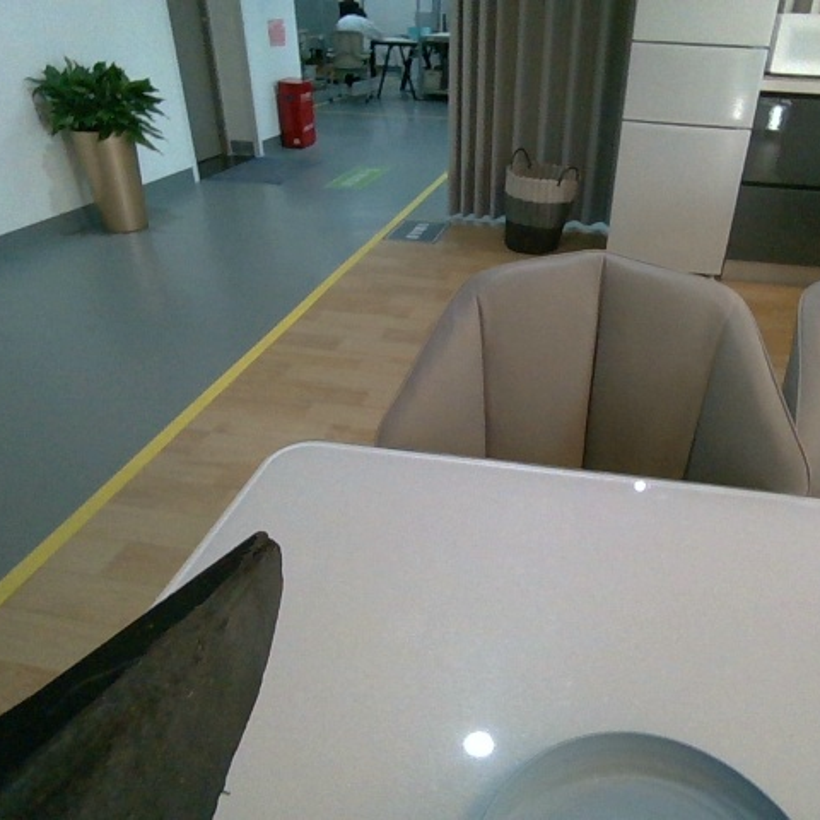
gripper tip distance to the plate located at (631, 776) (centimeters)	39.2
